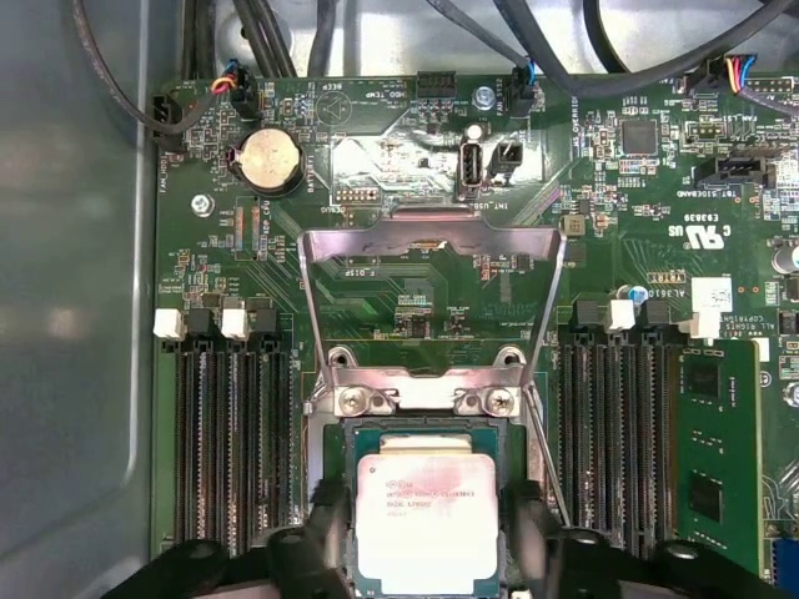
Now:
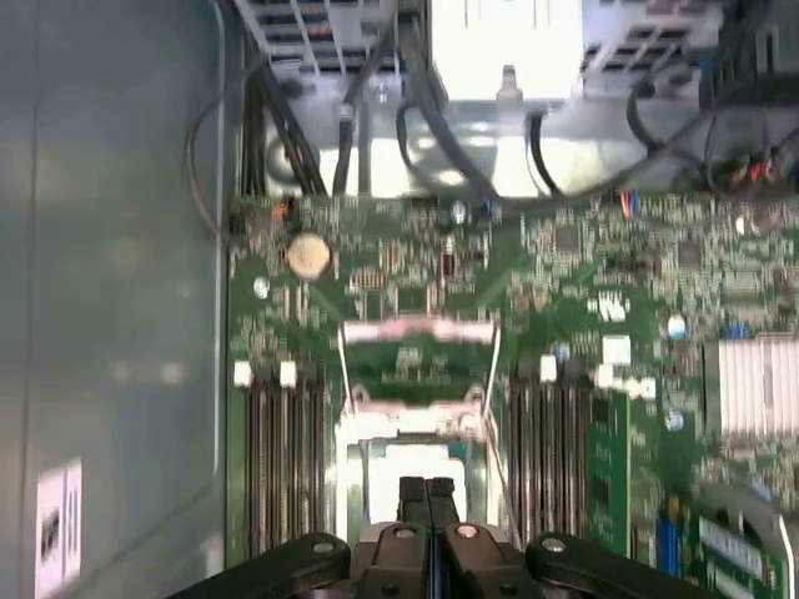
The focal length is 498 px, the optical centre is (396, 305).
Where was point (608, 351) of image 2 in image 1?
[700, 296]
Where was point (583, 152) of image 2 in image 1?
[655, 24]
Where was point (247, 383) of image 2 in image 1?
[176, 337]
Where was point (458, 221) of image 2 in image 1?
[484, 111]
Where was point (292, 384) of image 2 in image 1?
[241, 338]
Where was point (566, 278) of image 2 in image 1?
[637, 192]
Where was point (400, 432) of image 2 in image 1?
[400, 408]
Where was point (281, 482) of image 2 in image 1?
[228, 481]
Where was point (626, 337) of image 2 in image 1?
[725, 277]
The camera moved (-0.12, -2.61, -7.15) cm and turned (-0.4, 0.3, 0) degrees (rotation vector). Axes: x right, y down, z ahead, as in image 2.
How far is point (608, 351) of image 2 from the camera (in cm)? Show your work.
In image 1: (700, 296)
Lens distortion: small
With the camera's turn undone = (700, 296) rotated by (0.4, -0.3, 0) degrees = (696, 293)
Shift in x = 696 - 608 = 88 px
Pixels from centre = 696 - 396 = 300 px
Depth = (focal length · move right - pixels from centre · move ahead) / shift = (498 · (-0.12) - 300 · (-7.15)) / 88 = (-59.76 - (-2145)) / 88 = 2085.24 / 88 = 23.7 cm
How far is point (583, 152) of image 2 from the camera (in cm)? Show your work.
In image 1: (655, 24)
Lens distortion: small
With the camera's turn undone = (655, 24) rotated by (0.4, -0.3, 0) degrees = (653, 20)
Shift in y = 20 - 152 = -132 px
Pixels from centre = 20 - 305 = -285 px
Depth = (focal length · move down - pixels from centre · move ahead) / shift = (498 · (-2.61) - (-285) · (-7.15)) / (-132) = (-1299.78 - 2037.75) / (-132) = -3337.53 / (-132) = 25.3 cm
